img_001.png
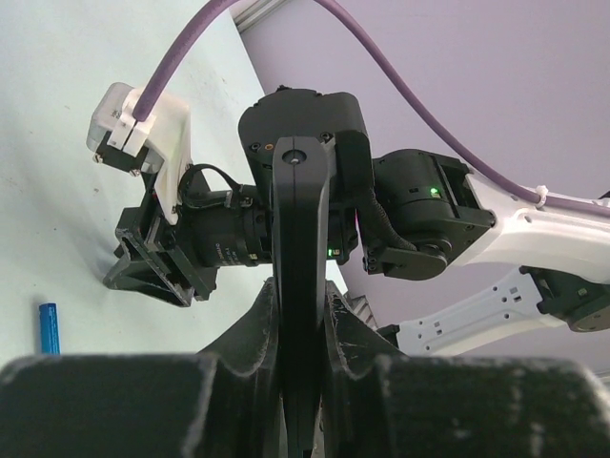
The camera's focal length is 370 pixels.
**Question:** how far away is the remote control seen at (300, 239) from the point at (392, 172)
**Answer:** 195 millimeters

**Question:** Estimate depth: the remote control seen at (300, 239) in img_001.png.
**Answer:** 84 millimeters

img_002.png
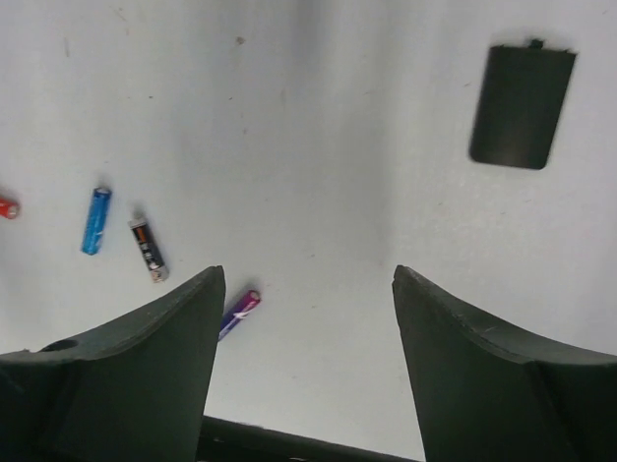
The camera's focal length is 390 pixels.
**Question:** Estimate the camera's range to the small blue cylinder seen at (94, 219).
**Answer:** 240 millimeters

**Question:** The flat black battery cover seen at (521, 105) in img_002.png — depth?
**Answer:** 188 millimeters

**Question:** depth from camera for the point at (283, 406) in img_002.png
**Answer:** 262 millimeters

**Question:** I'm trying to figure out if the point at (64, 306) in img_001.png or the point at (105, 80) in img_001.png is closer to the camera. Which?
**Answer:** The point at (64, 306) in img_001.png

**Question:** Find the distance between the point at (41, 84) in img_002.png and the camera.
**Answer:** 230 millimeters

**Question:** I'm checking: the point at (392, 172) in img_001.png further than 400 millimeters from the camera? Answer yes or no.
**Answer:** No

